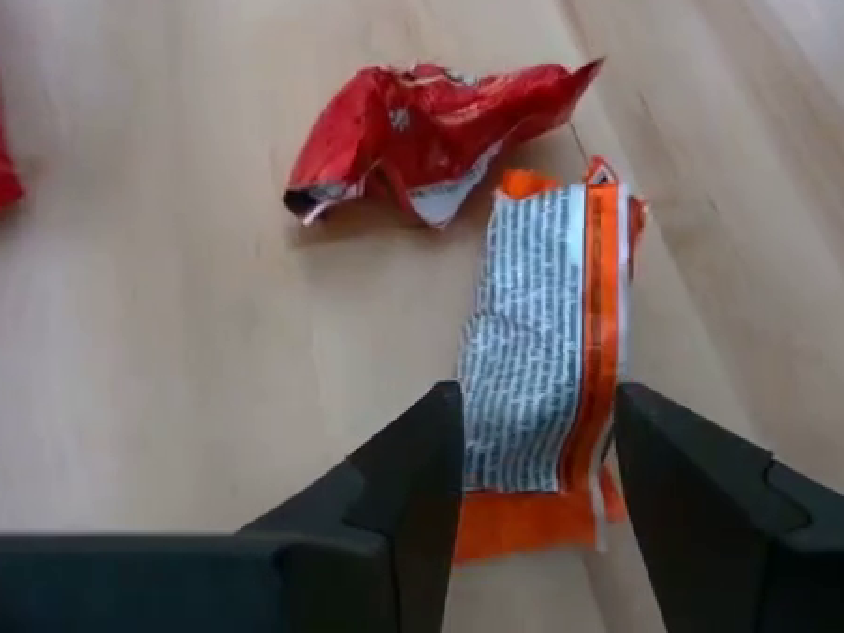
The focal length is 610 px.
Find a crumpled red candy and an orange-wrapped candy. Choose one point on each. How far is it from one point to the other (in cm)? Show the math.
Crumpled red candy: at (425, 132), depth ≈ 13.2 cm
Orange-wrapped candy: at (541, 324), depth ≈ 11.2 cm
Difference in the image plane ≈ 4.7 cm
Depth difference = 13.2 - 11.2 = 2.0 cm
Straight-line distance = sqrt(difference in the image plane^2 + depth difference^2) = sqrt(4.7^2 + 2.0^2) = 5.1 cm
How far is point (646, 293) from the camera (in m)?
0.14
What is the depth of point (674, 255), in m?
0.15
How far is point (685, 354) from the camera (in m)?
0.14
